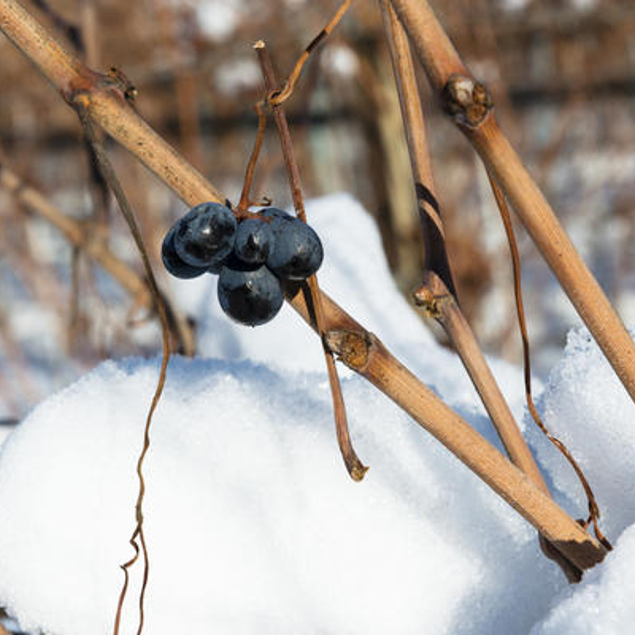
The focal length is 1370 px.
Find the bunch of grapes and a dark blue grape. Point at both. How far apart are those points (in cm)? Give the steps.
Bunch of grapes: pixel (243, 256), depth: about 31.3 cm
Dark blue grape: pixel (292, 246), depth: about 31.3 cm
Difference across the image: about 1.1 cm
Depth difference = 31.3 - 31.3 = 0.0 cm
Distance = sqrt(difference across the image^2 + depth difference^2) = sqrt(1.1^2 + 0.0^2) = 1.1 cm
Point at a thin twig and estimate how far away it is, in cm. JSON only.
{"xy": [311, 280], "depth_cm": 32.4}
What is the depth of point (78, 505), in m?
0.393
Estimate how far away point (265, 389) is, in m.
0.419
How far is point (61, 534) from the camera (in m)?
0.390
